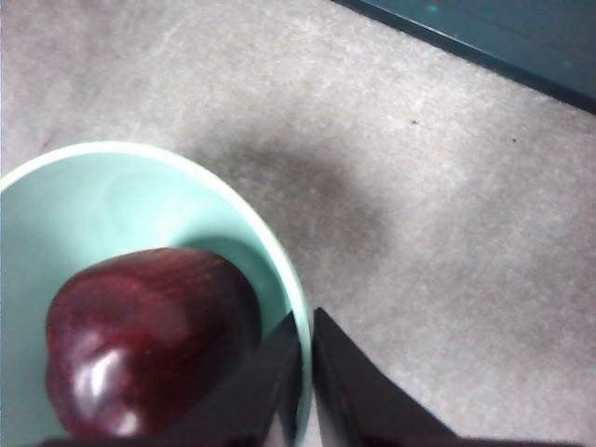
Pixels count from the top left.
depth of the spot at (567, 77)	13.7 centimetres
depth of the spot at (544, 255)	14.1 centimetres
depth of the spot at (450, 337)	14.7 centimetres
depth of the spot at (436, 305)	14.8 centimetres
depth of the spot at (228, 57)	17.2 centimetres
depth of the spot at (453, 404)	14.5 centimetres
